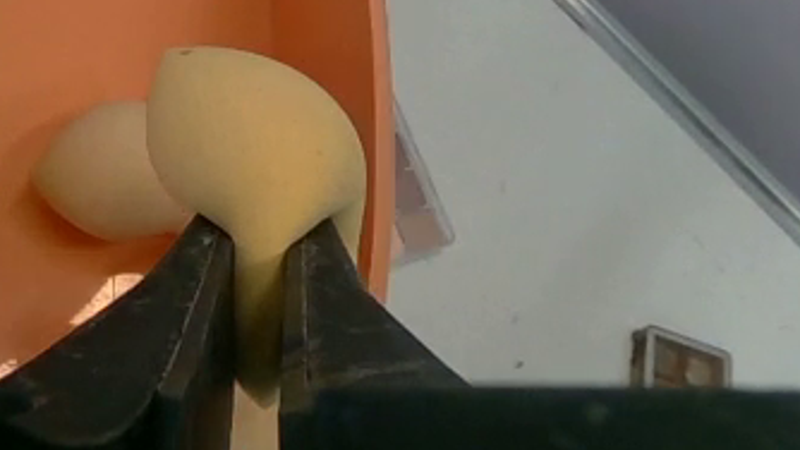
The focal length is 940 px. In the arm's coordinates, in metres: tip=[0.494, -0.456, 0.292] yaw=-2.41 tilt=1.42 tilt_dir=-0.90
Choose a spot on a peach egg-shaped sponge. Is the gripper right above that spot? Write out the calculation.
Peach egg-shaped sponge: at (262, 163)
Where the gripper would land: (267, 234)
Error right in the picture ≈ -0.006 m
Error up in the picture ≈ 0.004 m
Picture right, in the arm's axes = (cos(yaw), sin(yaw)) = (cos(-2.41), sin(-2.41)) = (-0.744, -0.668)
Picture up, in the arm's axes = (-sin(yaw), cos(yaw)) = (0.668, -0.744)
Move = error right × picture right + error up × picture up = -0.006 × (-0.744, -0.668) + 0.004 × (0.668, -0.744) = (0.007, 0.001) m
Target = tip + move = (0.494, -0.456) + (0.007, 0.001) = (0.501, -0.455) m
Distance to move = √(0.007² + 0.001²) = 0.007 m
Lined up (within 0.02 m)? 0.007 < 0.02, so yes
